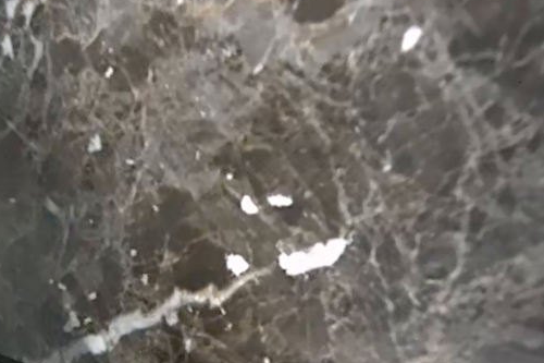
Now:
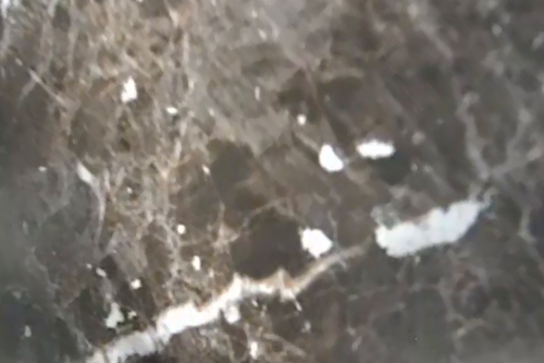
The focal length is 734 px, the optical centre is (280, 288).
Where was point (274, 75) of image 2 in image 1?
[210, 143]
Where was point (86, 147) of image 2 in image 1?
[54, 185]
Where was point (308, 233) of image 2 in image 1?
[232, 258]
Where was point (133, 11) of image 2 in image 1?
[101, 84]
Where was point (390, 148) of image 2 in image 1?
[289, 200]
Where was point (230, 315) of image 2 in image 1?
[170, 319]
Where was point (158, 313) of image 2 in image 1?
[110, 319]
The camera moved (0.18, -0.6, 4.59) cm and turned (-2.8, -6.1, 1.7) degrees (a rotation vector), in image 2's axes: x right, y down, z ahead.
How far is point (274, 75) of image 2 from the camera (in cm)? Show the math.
Match in image 1: (210, 143)
Lens distortion: small, but non-square pixels can throw off triangulation
Depth by eye ≈ 12.1 cm
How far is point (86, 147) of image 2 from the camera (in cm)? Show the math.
Match in image 1: (54, 185)
Lens distortion: small, but non-square pixels can throw off triangulation
Depth by eye ≈ 17.4 cm
